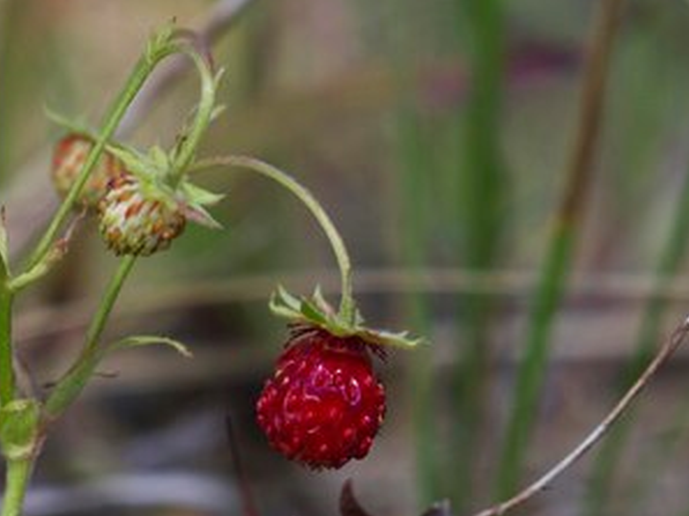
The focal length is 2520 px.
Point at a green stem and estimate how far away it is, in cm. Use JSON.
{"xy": [102, 139], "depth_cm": 21.4}
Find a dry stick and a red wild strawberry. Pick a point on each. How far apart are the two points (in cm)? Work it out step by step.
Dry stick: at (636, 385), depth ~ 22.0 cm
Red wild strawberry: at (322, 399), depth ~ 21.9 cm
Difference across the image ~ 2.8 cm
Depth difference = 22.0 - 21.9 = 0.1 cm
Total distance = sqrt(difference across the image**2 + depth difference**2) = sqrt(2.8**2 + 0.1**2) = 2.8 cm
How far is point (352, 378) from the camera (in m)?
0.220
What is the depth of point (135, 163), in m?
0.218
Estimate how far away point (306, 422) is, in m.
0.219
